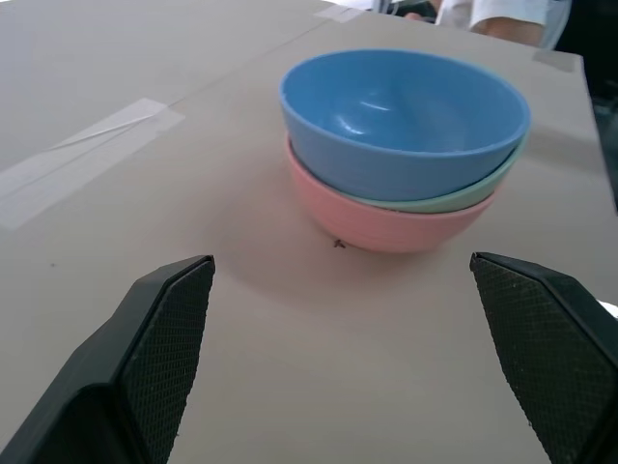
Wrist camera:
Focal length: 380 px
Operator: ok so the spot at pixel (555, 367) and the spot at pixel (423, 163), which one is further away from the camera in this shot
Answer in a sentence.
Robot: The spot at pixel (423, 163) sits farther back.
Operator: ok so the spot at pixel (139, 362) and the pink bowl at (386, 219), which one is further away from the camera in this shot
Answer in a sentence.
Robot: The pink bowl at (386, 219) sits farther back.
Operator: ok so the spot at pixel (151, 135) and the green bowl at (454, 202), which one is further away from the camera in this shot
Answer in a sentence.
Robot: The spot at pixel (151, 135) sits farther back.
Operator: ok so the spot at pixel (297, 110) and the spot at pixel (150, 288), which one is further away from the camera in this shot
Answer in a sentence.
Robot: The spot at pixel (297, 110) sits farther back.
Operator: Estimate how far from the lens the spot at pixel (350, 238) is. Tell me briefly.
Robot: Approximately 0.213 meters.
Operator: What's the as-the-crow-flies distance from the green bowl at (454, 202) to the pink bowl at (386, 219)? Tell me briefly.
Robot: 0.033 meters
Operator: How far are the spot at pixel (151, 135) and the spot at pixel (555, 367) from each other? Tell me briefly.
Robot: Around 0.337 meters, point to point.
